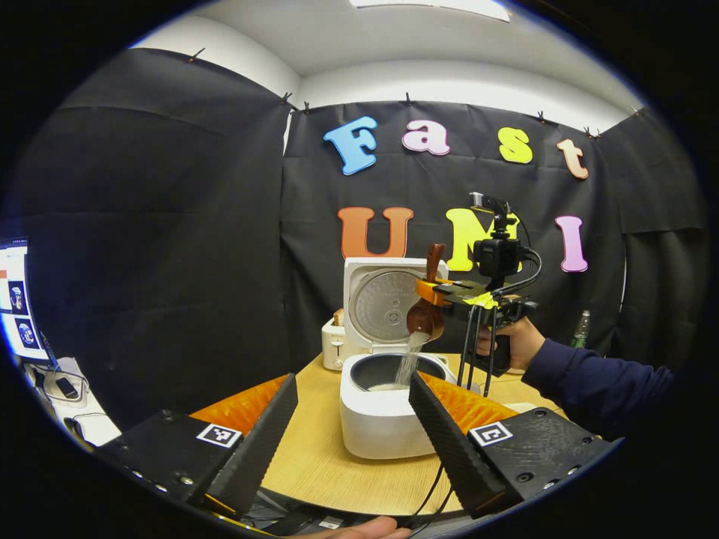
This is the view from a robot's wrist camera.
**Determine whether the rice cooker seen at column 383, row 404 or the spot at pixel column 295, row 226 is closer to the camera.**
The rice cooker seen at column 383, row 404 is closer.

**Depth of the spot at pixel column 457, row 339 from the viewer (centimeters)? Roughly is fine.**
Depth: 91cm.

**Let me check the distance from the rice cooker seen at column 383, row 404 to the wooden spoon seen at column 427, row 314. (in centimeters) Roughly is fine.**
18cm or so.

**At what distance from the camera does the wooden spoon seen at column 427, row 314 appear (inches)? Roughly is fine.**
Around 15in.

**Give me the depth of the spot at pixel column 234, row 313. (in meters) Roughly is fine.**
I'd estimate 0.80m.

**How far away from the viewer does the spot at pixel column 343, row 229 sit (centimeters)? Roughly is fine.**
I'd estimate 100cm.

